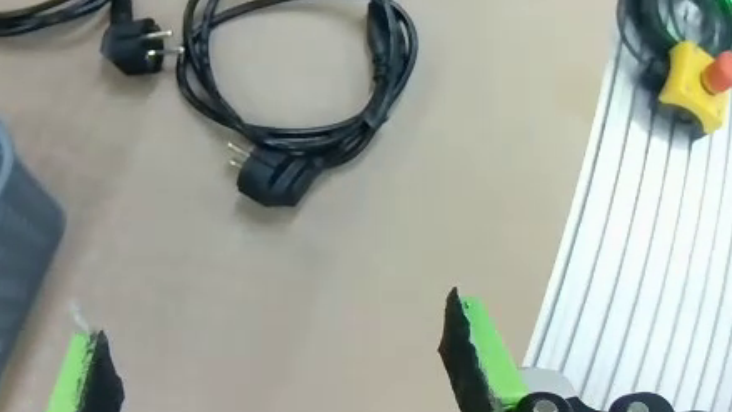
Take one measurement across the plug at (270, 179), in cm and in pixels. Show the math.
Physical span ≈ 3.4 cm
Opposite edges: (264, 206), (277, 150)
Apparent span = √((277 - 264)² + (206 - 150)²) = 57 px
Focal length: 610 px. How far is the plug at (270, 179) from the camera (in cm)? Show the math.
Distance from the camera = focal length · physical span / apparent span = 610 · 3.4 / 57 = 36.4 cm
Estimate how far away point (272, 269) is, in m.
0.373
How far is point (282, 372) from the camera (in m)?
0.356
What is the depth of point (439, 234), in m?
0.386
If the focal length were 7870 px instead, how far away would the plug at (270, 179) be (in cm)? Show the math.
Distance from the camera = focal length · physical span / apparent span = 7870 · 3.4 / 57 = 469.4 cm
